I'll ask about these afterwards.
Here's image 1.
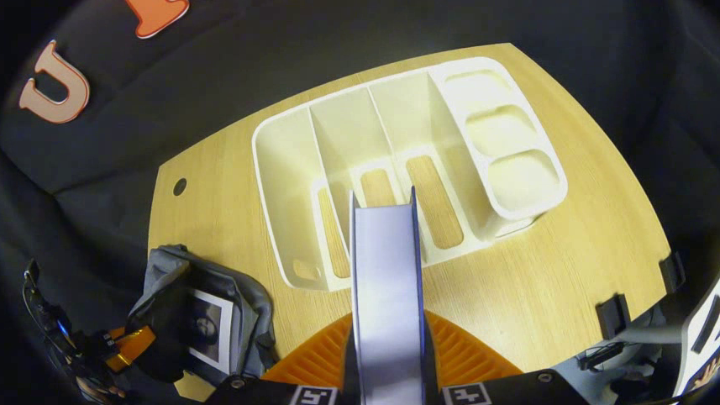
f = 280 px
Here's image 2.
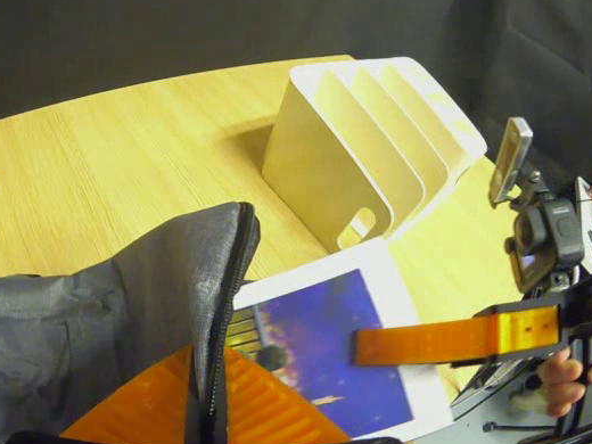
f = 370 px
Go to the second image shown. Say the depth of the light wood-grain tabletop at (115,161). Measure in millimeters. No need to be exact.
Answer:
About 471 mm.
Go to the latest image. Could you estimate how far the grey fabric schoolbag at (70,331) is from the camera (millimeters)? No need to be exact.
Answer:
287 mm from the camera.
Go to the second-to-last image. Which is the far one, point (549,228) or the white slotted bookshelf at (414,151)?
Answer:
It would be the white slotted bookshelf at (414,151).
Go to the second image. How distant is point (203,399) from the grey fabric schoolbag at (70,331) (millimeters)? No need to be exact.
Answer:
Just about 271 mm.
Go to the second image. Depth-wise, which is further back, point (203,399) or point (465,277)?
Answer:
Farther: point (465,277)
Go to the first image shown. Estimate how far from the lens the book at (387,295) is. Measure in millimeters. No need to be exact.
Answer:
Depth: 119 mm.
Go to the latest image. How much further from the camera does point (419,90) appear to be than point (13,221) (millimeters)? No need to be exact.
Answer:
Close to 209 mm.
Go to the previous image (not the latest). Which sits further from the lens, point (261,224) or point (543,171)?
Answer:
That would be point (261,224).
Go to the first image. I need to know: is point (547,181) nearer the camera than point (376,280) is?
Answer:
No.
